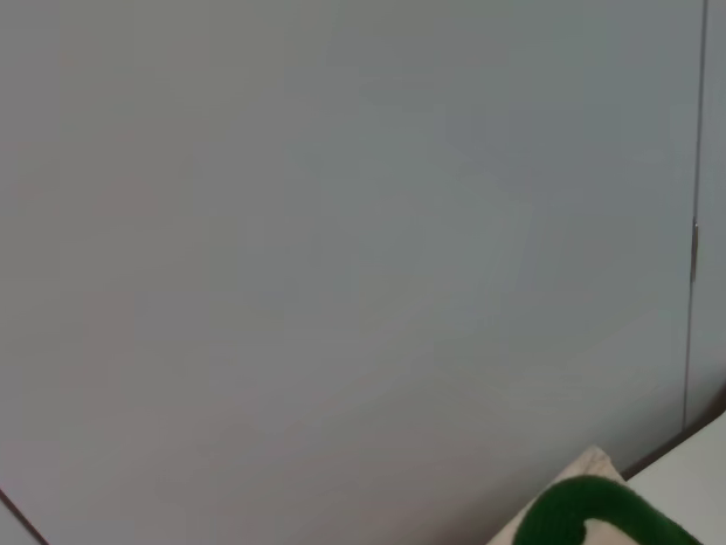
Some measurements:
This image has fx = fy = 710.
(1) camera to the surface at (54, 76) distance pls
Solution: 9 inches.
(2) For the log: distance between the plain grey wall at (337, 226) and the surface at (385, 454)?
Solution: Estimated: 6 inches.
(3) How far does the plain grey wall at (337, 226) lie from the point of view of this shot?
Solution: It's 13 inches away.
